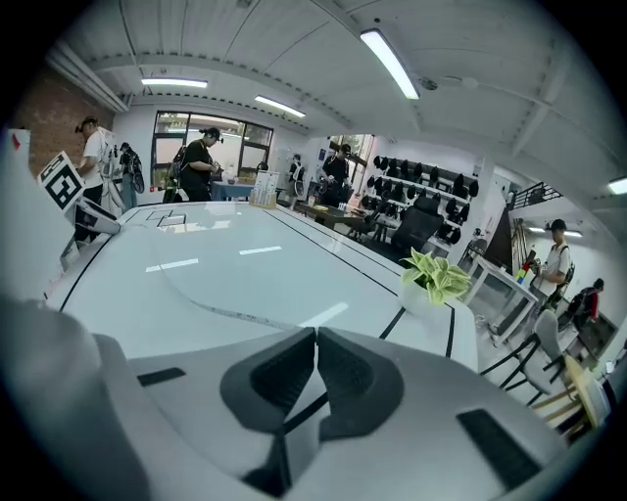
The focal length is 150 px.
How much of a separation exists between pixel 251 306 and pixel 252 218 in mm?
322

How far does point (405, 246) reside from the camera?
1666 millimetres

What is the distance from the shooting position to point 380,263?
30.0 cm

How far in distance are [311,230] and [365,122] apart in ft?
13.853

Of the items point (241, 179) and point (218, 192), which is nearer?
point (218, 192)

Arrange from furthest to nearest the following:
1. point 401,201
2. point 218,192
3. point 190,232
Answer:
point 401,201 > point 218,192 > point 190,232

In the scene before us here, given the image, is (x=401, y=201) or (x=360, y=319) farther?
(x=401, y=201)

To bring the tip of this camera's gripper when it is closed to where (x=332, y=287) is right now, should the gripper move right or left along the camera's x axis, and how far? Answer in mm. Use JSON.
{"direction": "right", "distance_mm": 28}

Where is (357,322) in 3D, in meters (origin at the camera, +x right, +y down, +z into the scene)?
(0.044, 0.075, 0.151)

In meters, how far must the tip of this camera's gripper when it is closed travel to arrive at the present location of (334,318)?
0.053

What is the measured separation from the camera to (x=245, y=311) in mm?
132

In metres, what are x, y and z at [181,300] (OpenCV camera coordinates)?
(-0.140, 0.048, 0.117)

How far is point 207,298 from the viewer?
132mm

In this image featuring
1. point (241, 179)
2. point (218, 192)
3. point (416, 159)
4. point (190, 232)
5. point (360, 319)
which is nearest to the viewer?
point (360, 319)

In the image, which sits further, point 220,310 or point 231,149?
point 231,149

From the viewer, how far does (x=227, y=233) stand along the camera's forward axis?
0.281 metres

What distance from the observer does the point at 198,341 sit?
0.295 ft

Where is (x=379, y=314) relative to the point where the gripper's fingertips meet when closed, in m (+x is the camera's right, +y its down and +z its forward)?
(0.084, 0.021, 0.060)

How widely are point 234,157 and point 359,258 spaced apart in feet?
16.431

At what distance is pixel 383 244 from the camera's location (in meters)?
1.796

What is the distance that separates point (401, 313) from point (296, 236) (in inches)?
10.33

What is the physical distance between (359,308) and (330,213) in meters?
1.511

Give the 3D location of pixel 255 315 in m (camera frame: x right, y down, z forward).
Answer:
(-0.060, 0.059, 0.132)

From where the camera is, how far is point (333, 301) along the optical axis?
17.4cm

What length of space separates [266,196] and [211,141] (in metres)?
1.888

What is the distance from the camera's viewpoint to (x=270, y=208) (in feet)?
1.766
